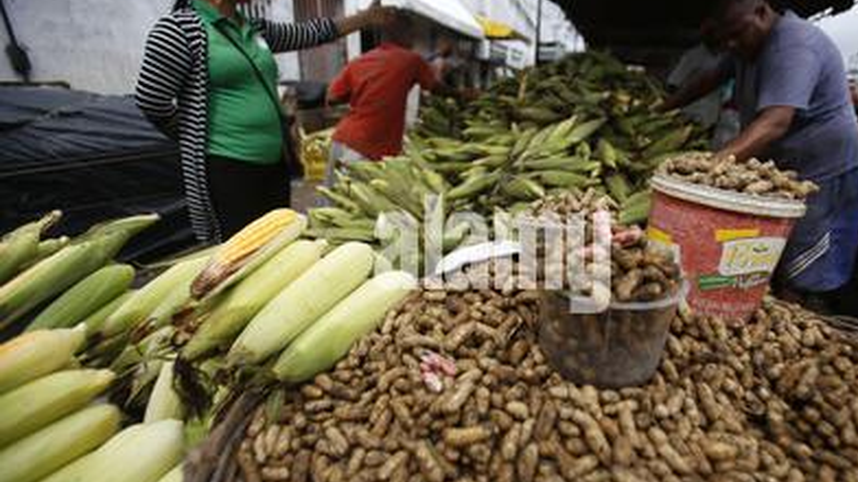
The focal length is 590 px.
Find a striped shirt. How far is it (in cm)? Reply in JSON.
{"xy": [189, 93], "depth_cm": 161.3}
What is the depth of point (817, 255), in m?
1.714
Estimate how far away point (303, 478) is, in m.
0.859
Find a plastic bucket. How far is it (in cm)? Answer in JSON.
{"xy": [721, 242], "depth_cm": 109.8}
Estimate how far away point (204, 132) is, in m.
1.661
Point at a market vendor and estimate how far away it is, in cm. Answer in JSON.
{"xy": [795, 132], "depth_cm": 163.4}
